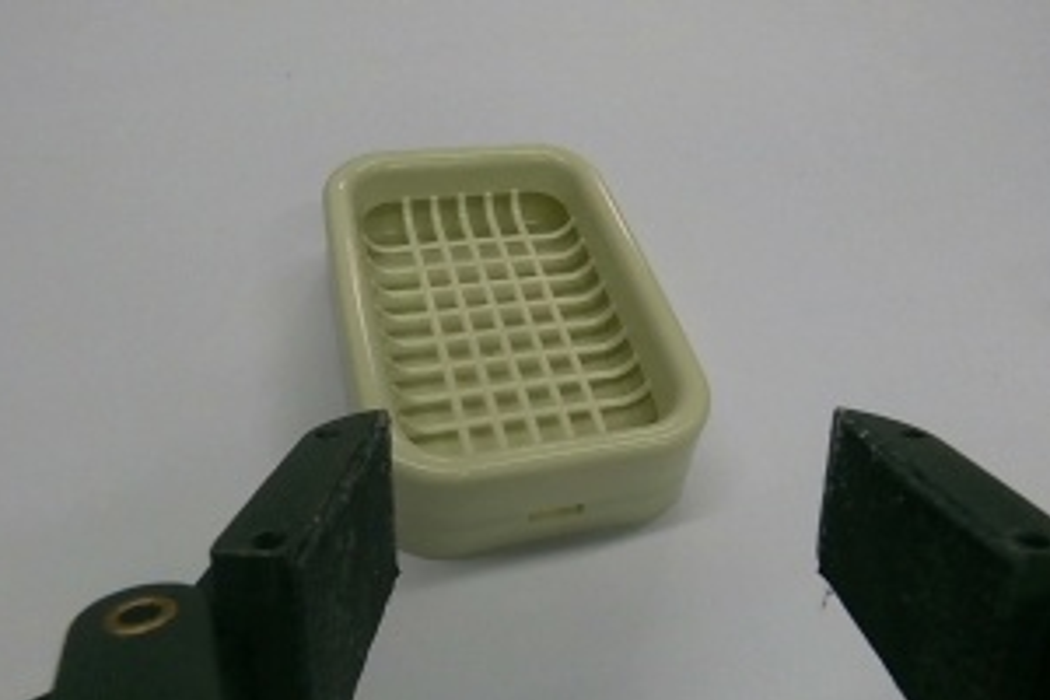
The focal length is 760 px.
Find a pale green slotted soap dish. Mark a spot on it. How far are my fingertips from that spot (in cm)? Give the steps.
Where the fingertips would meet: at (593, 470), depth ≈ 11.4 cm
Pale green slotted soap dish: at (519, 355), depth ≈ 20.8 cm
Forward = object depth - fingertip depth = 20.8 - 11.4 = 9.4 cm
Right of the fingertips ≈ -1.2 cm
Down from the fingertips ≈ -2.5 cm
Straight-line distance = sqrt(forward^2 + right^2 + down^2) = sqrt(9.4^2 + (-1.2)^2 + (-2.5)^2) = 9.8 cm
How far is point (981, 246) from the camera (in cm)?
29.0
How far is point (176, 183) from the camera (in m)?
0.263
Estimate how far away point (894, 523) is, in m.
0.086
